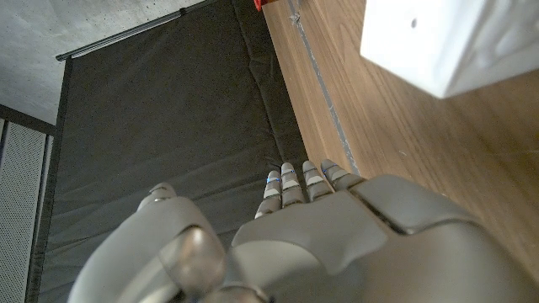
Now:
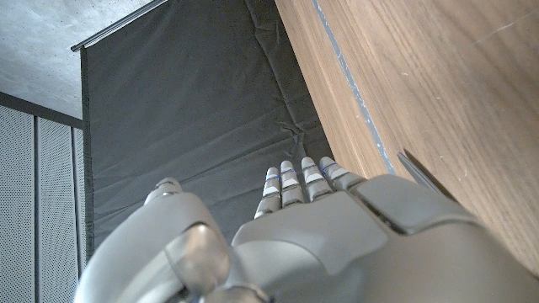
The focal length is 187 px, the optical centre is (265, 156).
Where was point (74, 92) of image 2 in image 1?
[55, 99]
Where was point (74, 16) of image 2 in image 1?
[65, 26]
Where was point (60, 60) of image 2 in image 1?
[43, 66]
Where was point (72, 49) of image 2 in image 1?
[58, 58]
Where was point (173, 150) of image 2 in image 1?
[150, 176]
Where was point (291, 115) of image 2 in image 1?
[280, 152]
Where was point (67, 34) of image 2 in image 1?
[55, 43]
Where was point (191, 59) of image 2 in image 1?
[182, 82]
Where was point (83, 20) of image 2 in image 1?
[74, 31]
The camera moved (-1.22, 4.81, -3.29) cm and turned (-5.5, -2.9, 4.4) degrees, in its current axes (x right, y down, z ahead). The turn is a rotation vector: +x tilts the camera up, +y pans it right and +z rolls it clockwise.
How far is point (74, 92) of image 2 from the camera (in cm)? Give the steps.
In image 1: (55, 99)
Lens distortion: small
Without the rotation = (55, 99) rotated by (5.5, 2.9, -4.4) degrees = (65, 98)
Disparity in x = 65 - 74 = -9 px, too small to triangulate
Depth by eye ~ 120.3 cm
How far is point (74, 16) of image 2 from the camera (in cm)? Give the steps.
In image 1: (65, 26)
Lens distortion: small, but non-square pixels can throw off triangulation
Depth by eye ~ 85.7 cm
